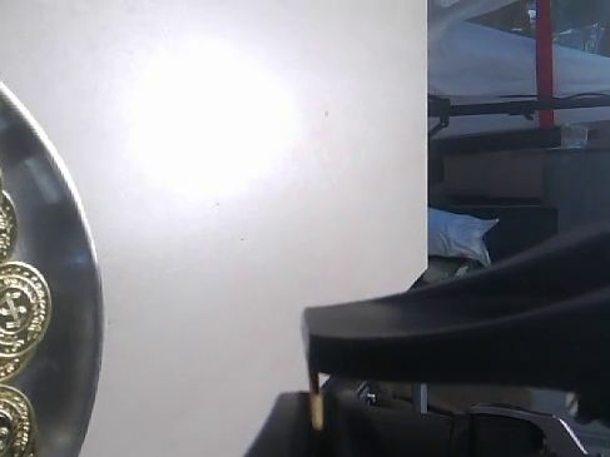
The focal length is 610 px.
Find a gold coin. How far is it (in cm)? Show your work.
Pixel: (9, 313)
Edges: (9, 262), (9, 357)
Size in pixels = 357 - 262 = 95 px
Physical size: about 3.4 cm
Distance from the camera = focal length * physical size / size in pixels = 610 * 3.4 / 95 = 21.8 cm
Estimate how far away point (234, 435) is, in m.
0.38
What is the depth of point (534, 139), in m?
2.04
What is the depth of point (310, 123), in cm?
47.2
